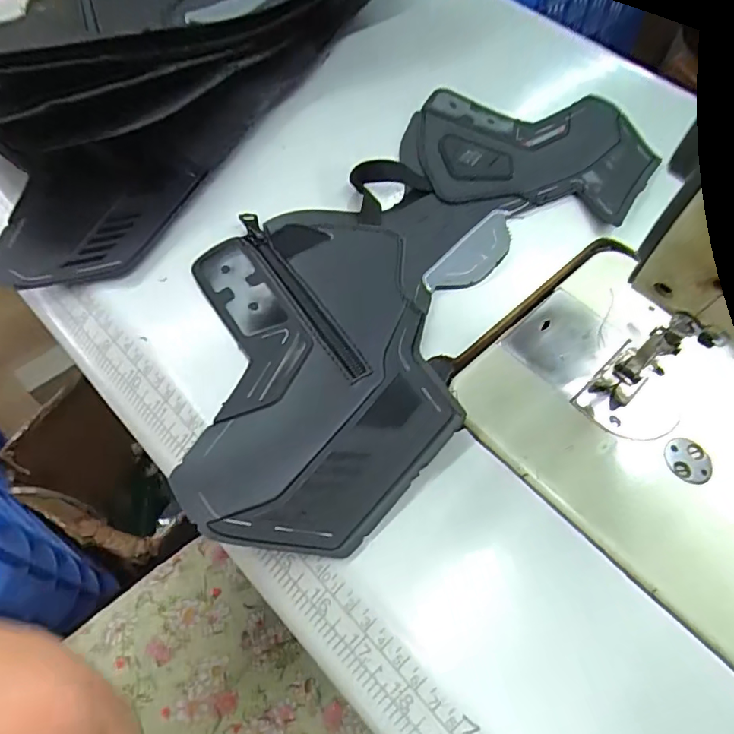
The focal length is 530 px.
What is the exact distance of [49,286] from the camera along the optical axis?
0.978 feet

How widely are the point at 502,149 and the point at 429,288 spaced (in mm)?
163

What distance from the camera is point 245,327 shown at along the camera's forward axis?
0.293m

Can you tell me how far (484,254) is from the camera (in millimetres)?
336

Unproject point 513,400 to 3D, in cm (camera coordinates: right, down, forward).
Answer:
(7.7, 1.7, 27.8)

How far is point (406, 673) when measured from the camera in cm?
22.1

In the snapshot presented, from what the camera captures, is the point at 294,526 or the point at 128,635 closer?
the point at 294,526

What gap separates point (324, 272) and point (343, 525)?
0.147 metres

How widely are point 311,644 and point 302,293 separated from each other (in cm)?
18.0

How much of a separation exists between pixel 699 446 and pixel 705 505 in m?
0.033

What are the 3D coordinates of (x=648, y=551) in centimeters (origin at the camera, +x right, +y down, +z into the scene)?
(13.2, 8.6, 24.8)

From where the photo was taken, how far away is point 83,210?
0.327 m

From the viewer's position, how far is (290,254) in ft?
1.054

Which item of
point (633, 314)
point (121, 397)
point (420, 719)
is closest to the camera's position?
point (420, 719)

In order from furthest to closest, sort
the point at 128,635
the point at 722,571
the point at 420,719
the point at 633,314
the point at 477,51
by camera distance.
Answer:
the point at 477,51
the point at 128,635
the point at 633,314
the point at 722,571
the point at 420,719

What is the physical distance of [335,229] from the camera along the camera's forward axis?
0.336 m

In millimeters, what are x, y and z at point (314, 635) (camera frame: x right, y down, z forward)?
(-24, 120, 237)

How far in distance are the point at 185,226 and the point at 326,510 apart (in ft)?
0.644

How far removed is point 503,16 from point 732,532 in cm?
65.6

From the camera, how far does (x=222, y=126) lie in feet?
1.189

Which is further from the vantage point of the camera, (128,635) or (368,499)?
(128,635)

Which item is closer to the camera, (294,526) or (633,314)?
(294,526)

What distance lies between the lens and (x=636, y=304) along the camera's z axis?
1.073 ft
